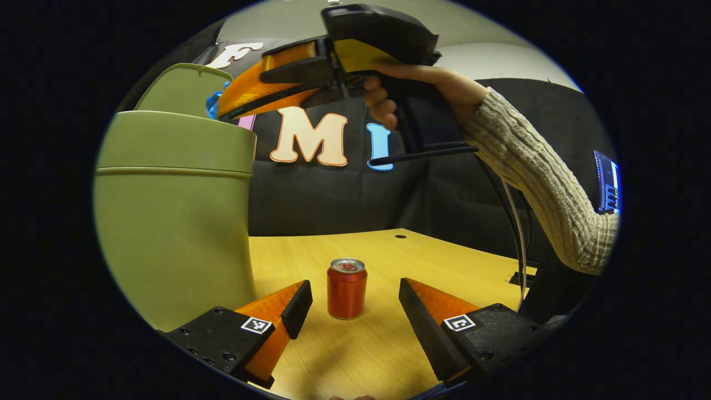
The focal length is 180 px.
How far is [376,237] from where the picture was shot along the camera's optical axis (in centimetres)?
74.9

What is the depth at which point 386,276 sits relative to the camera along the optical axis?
378 mm

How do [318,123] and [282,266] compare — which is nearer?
[282,266]

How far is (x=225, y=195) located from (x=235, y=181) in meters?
0.015

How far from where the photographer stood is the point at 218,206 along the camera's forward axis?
101mm

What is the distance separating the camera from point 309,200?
714 mm

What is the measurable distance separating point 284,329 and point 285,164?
668 millimetres

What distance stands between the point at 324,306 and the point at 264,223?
1.666ft

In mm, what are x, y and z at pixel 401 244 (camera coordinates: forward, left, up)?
(655, -186, -174)

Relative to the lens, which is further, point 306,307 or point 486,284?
point 486,284

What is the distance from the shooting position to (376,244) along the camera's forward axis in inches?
25.42

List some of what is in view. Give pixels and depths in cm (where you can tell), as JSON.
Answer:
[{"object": "pop can", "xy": [346, 288], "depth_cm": 19.9}, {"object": "desktop", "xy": [389, 250], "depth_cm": 58.1}, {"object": "knitted sleeve", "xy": [550, 183]}]

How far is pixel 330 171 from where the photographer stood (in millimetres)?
743

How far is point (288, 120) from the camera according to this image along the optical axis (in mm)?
621

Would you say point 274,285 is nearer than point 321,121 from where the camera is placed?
Yes

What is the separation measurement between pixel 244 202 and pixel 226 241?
39mm

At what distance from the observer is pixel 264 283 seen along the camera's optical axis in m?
0.297

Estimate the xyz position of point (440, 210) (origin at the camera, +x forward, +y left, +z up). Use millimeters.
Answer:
(831, -443, -36)
